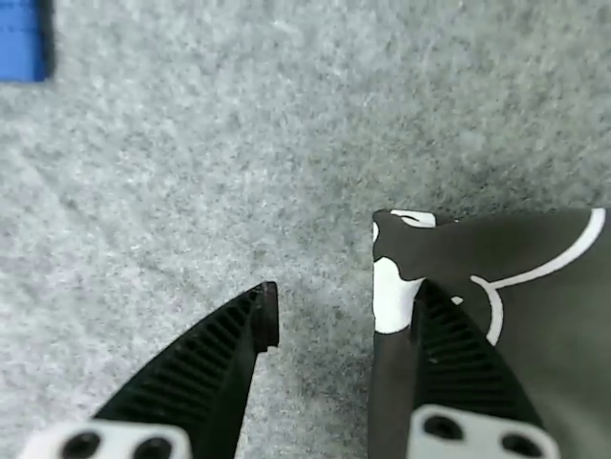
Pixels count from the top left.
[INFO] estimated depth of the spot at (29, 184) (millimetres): 129
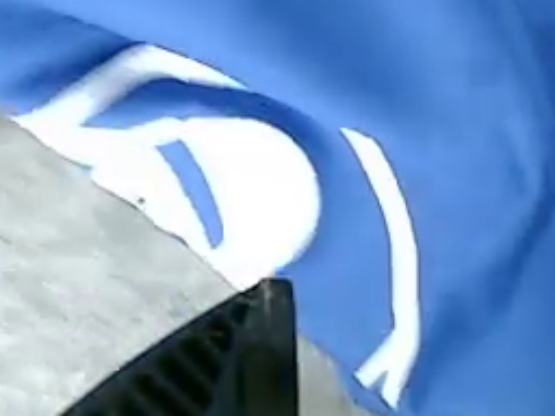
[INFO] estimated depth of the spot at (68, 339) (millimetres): 263
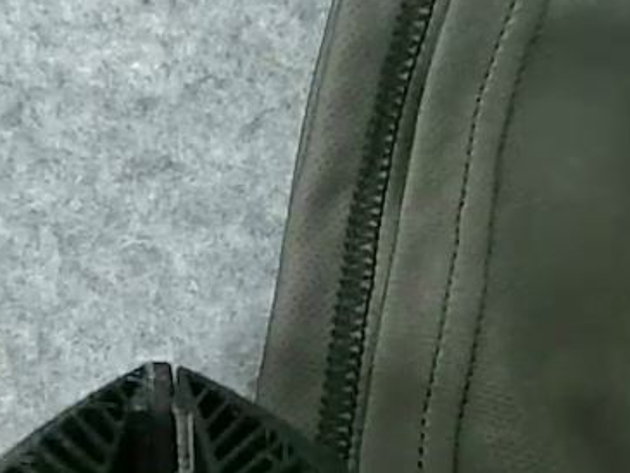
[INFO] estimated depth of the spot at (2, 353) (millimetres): 149
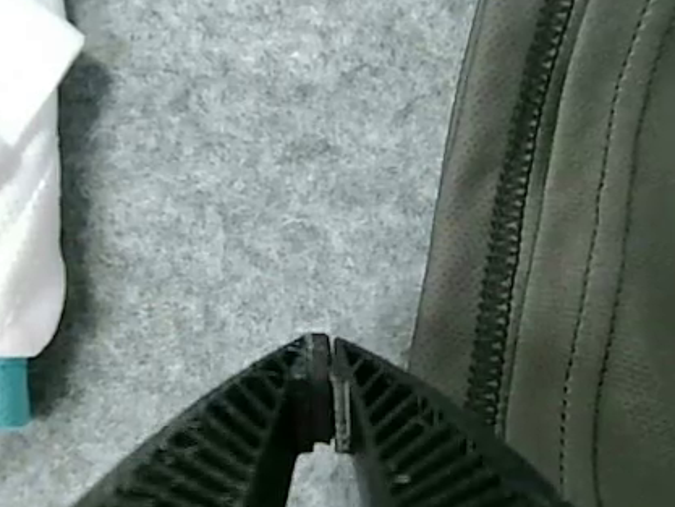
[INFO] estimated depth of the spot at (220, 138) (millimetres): 161
